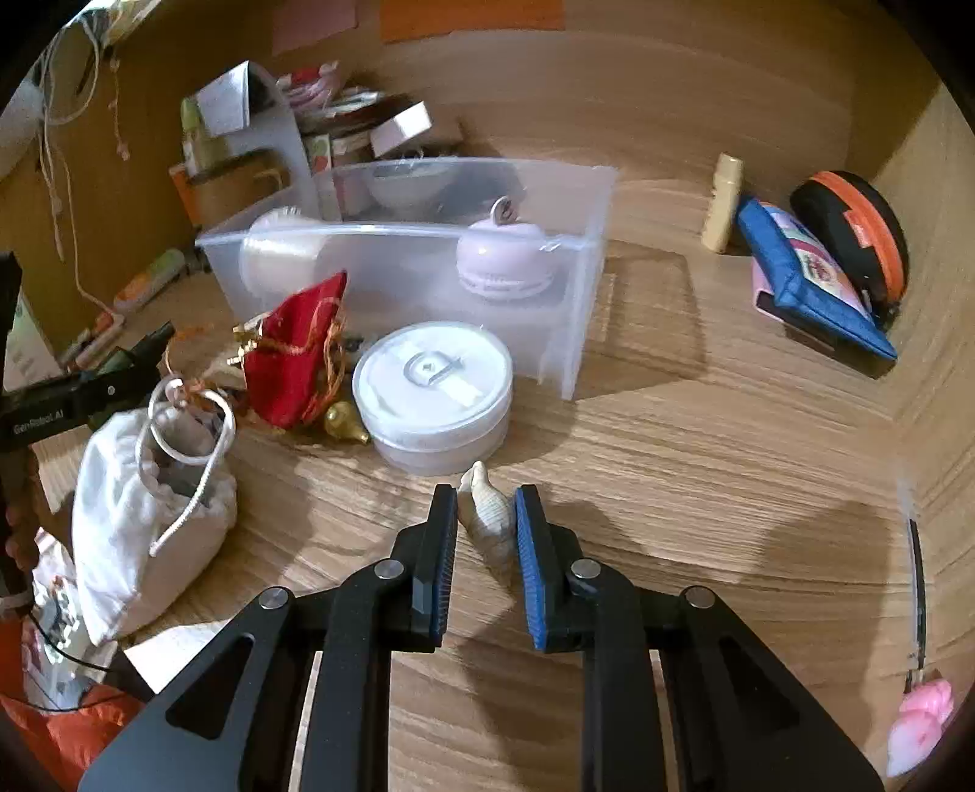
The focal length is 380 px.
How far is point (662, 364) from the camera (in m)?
0.19
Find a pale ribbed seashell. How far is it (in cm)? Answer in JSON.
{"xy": [487, 518], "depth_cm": 11.3}
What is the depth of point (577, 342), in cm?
14.9
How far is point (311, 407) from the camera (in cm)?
14.7
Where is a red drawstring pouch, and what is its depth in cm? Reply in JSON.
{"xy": [296, 359], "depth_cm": 15.4}
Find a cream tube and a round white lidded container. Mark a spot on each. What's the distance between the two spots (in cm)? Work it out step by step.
Cream tube: at (722, 205), depth: about 25.9 cm
Round white lidded container: at (433, 396), depth: about 13.9 cm
Difference across the image: about 30.2 cm
Depth difference = 25.9 - 13.9 = 12.0 cm
Distance = sqrt(difference across the image^2 + depth difference^2) = sqrt(30.2^2 + 12.0^2) = 32.5 cm
